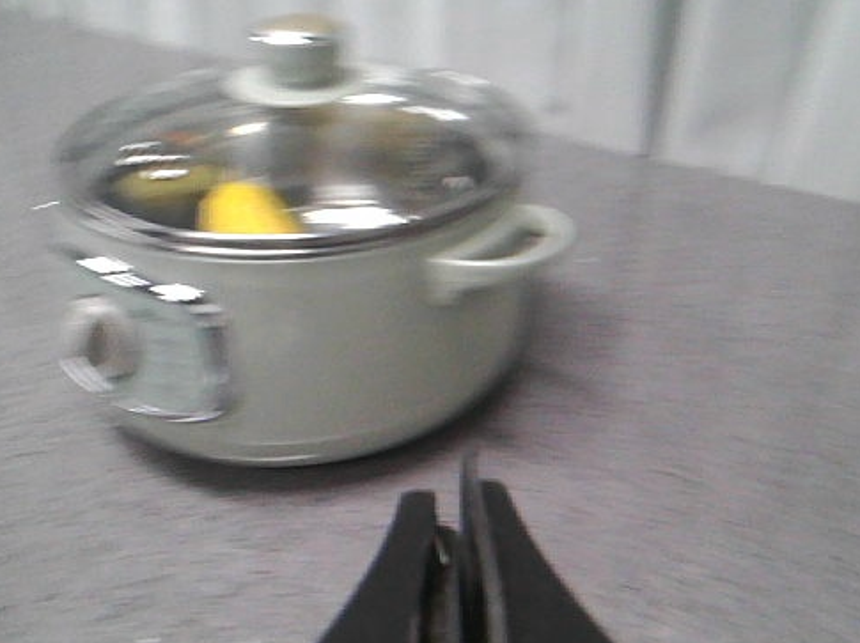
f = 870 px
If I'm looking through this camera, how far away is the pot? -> roughly 0.362 meters
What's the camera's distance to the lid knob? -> roughly 0.412 meters
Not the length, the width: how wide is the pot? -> roughly 0.256 meters
